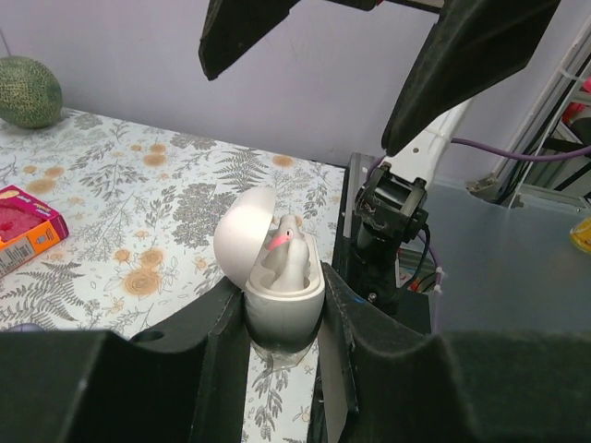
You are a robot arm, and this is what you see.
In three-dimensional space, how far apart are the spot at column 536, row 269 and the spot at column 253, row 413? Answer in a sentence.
The distance is about 50.7cm.

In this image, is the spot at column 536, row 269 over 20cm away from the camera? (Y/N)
Y.

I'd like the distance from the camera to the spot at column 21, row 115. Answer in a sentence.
I'd say 63.1cm.

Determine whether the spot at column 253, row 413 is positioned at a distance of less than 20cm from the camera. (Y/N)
N.

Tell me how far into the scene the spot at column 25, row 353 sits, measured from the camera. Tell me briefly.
Close to 3.3cm.

